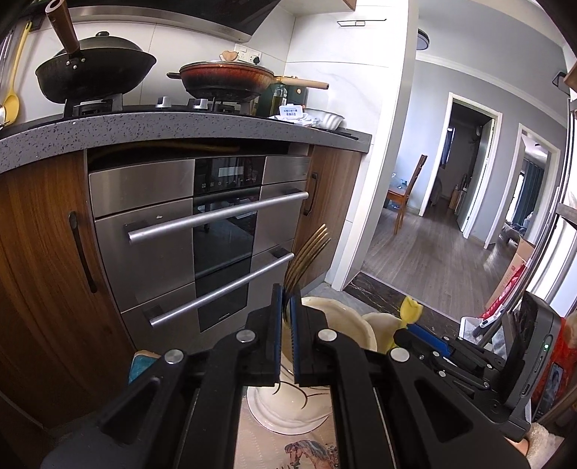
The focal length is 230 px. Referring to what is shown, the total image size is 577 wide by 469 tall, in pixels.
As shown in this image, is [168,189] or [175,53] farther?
[175,53]

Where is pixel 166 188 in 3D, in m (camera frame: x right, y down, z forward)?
(-0.215, -0.081, 0.359)

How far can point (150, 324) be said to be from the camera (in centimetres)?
39.1

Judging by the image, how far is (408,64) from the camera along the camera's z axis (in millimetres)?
760

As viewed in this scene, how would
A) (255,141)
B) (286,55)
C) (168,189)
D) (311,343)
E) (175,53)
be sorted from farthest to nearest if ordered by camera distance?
1. (286,55)
2. (175,53)
3. (255,141)
4. (168,189)
5. (311,343)

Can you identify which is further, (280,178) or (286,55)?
(286,55)

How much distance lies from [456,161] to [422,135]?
164.1 centimetres

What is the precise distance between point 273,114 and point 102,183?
83.1 cm

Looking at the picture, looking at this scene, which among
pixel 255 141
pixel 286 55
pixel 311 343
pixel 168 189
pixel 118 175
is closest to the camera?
pixel 311 343

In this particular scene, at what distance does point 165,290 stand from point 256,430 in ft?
1.191

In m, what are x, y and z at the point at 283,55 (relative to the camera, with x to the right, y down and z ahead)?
(-0.024, -1.021, 1.021)

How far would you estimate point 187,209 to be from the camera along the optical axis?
0.414m

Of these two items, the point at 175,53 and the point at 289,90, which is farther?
the point at 289,90

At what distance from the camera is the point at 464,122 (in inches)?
122.76

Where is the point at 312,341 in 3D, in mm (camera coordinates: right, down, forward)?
(9, 41, 81)

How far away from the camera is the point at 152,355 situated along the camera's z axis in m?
0.252

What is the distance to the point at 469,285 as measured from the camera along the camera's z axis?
5.071ft

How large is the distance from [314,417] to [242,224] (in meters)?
0.470

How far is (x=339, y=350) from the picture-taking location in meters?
0.072

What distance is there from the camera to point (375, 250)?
5.921ft

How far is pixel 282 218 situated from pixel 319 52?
3.182 ft

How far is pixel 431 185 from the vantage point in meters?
2.911

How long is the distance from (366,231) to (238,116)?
3.047 feet
